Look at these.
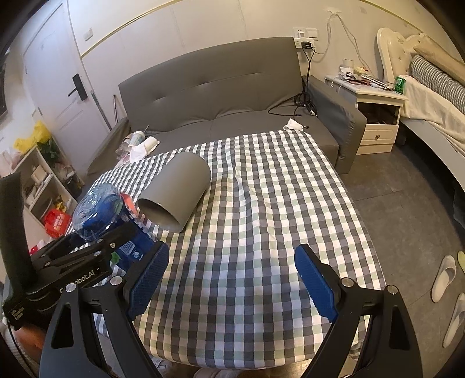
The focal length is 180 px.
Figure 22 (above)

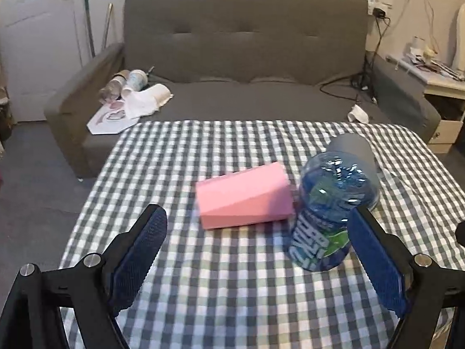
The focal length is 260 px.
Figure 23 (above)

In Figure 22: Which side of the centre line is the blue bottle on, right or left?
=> left
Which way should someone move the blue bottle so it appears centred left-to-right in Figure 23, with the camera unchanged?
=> left
